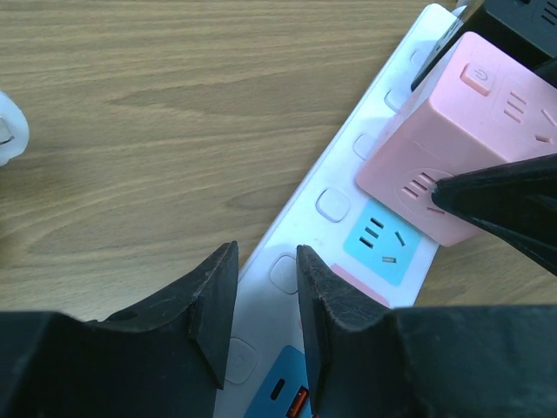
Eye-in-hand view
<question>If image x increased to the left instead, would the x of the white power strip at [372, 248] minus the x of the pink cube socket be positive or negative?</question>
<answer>Positive</answer>
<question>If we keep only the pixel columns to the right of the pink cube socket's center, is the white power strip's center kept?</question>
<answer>No</answer>
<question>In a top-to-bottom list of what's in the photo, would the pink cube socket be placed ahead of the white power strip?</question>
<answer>Yes</answer>
